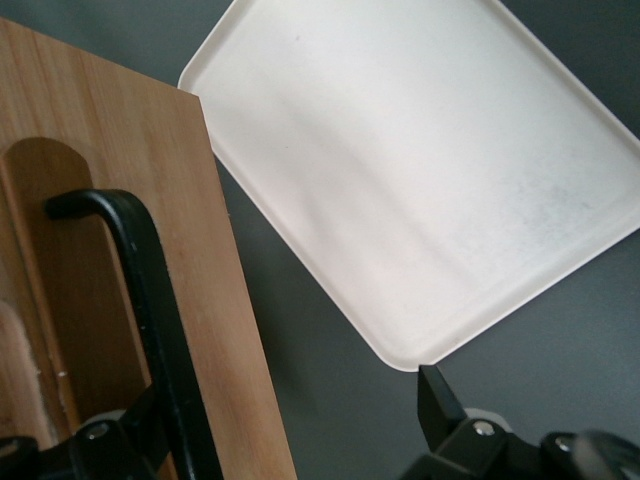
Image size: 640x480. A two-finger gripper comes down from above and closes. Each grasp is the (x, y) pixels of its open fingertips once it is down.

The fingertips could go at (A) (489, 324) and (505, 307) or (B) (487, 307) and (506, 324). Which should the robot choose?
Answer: B

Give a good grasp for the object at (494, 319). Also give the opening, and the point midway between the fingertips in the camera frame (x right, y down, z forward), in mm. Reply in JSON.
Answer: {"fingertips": [[502, 294], [522, 318]], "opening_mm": 25, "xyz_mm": [160, 57, 326]}

